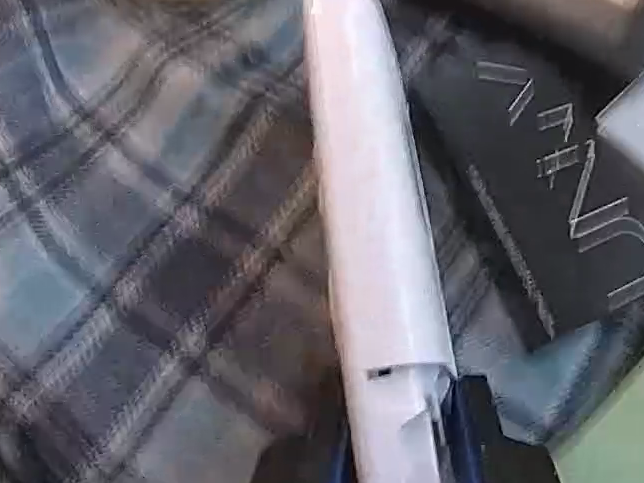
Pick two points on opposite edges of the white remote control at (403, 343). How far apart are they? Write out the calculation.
Physical size ≈ 1.9 cm
Edges: (338, 354), (450, 337)
Size in pixels = √((450 − 338)² + (354 − 337)²) = 113 px
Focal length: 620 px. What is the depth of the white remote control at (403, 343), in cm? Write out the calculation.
Depth = focal length × physical size ÷ size in pixels = 620 × 1.9 ÷ 113 = 10.4 cm
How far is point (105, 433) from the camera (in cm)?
11.9
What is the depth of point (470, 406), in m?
0.099
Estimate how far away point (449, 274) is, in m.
0.138
